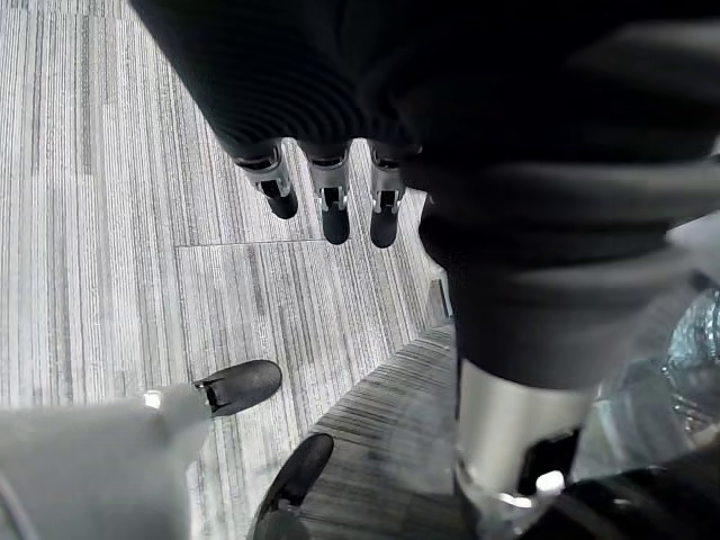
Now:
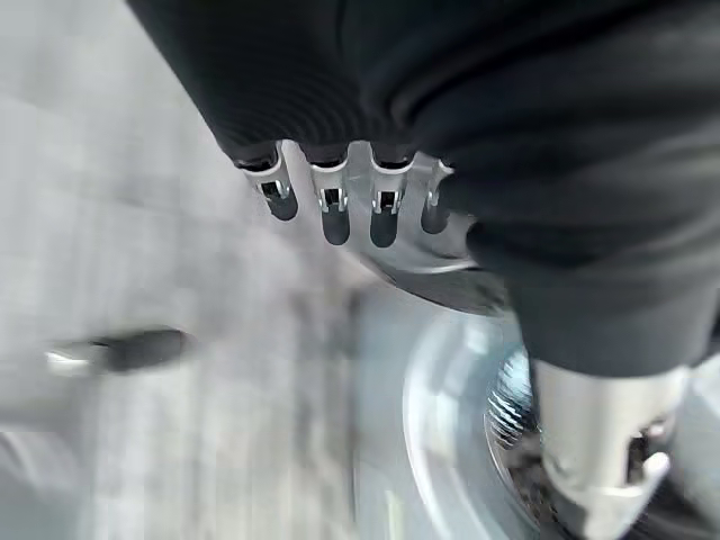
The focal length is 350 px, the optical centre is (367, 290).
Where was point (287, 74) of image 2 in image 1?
on the gripper
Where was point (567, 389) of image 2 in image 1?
on the gripper
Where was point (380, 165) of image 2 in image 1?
on the gripper
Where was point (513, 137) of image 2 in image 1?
on the gripper
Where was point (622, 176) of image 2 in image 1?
on the gripper
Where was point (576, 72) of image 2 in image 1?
on the gripper
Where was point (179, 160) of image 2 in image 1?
[267, 228]
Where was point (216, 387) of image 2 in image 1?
hidden
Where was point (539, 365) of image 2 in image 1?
on the gripper
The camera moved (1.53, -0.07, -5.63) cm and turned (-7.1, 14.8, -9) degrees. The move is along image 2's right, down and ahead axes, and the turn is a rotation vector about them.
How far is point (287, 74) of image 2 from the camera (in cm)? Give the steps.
In image 1: it moves with the camera, so can't triangulate
Depth by eye ≈ 5.6 cm
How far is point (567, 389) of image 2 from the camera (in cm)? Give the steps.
In image 1: it moves with the camera, so can't triangulate
Depth by eye ≈ 7.4 cm
